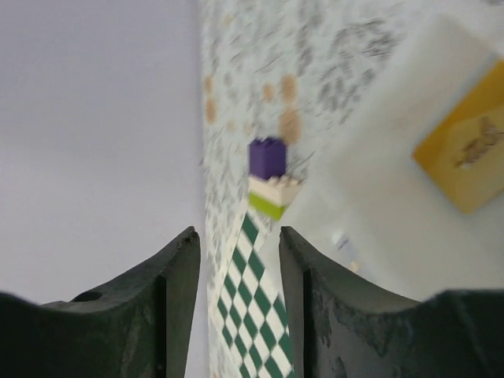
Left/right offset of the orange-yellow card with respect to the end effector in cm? right by 14.9
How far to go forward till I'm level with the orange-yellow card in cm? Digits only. 6.5
